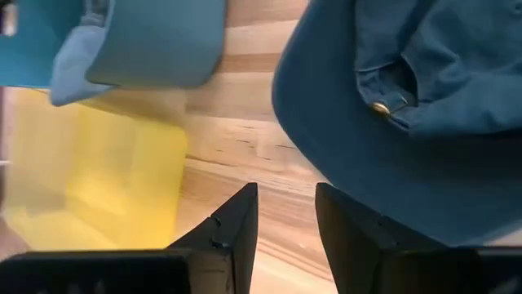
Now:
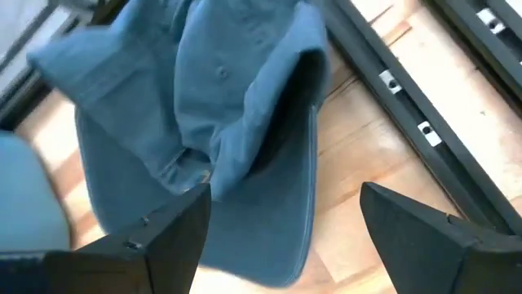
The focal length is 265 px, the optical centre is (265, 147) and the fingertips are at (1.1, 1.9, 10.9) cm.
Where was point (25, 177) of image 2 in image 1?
out of view
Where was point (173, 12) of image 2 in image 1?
out of view
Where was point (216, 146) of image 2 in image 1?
[451, 84]
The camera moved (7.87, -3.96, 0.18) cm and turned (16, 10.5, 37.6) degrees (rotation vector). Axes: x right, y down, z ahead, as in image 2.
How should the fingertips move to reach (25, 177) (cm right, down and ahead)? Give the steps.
In image 1: out of view, so can't triangulate
Estimated depth ≈ 24.1 cm
Right of the camera ≈ -22.1 cm
Down from the camera ≈ 2.8 cm
Offset = (right, down, depth) - fingertips = (-22.1, 2.8, 24.1) - (1.1, 1.9, 10.9) = (-23.2, 0.9, 13.2) cm
Between the fingers? no
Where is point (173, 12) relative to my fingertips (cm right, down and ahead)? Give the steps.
In image 1: out of view, so can't triangulate
Estimated depth ≈ 19.5 cm
Right of the camera = (x - centre x) * depth / focal length = (173 - 265) * 19.5 / 265 = -6.8 cm
Down from the camera = (y - centre y) * depth / focal length = (12 - 147) * 19.5 / 265 = -9.9 cm
Offset = (right, down, depth) - fingertips = (-6.8, -9.9, 19.5) - (1.1, 1.9, 10.9) = (-7.9, -11.8, 8.6) cm
Between the fingers? no
